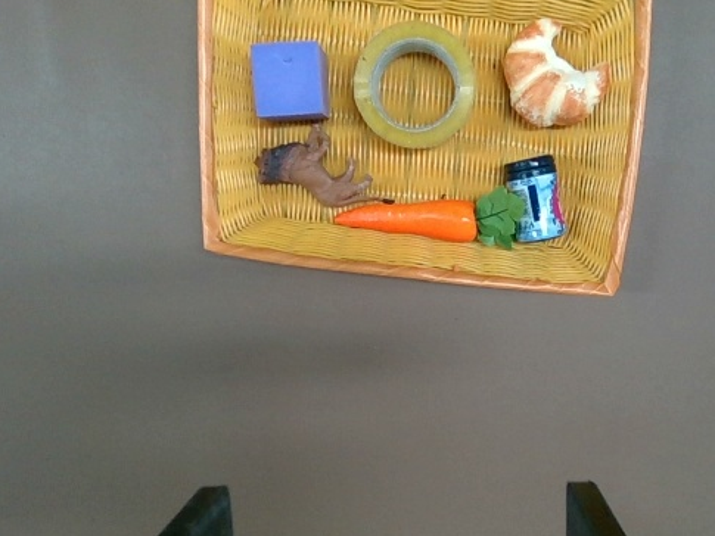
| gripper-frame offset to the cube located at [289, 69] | 117 mm left, 210 mm up, 368 mm forward |
